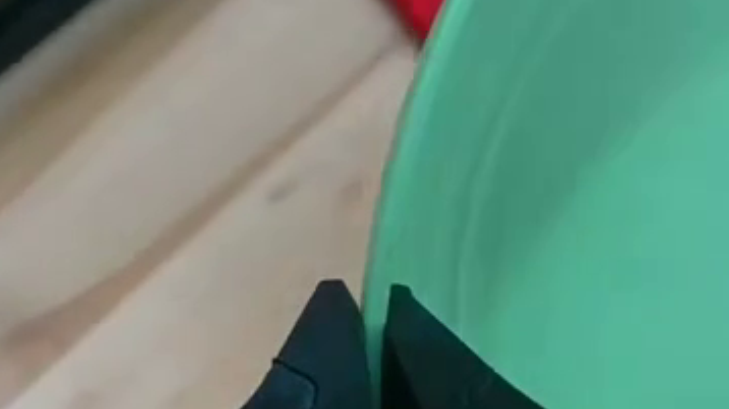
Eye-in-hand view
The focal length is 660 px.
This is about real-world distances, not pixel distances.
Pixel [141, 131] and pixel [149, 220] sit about 0.036 m from each other.
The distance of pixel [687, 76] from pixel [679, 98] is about 0.005 m.
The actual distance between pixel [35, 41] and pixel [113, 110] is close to 0.038 m.
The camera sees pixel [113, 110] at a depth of 0.257 m.
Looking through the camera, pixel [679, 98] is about 0.153 m away.
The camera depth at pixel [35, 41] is 0.246 m.
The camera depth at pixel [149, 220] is 0.263 m.
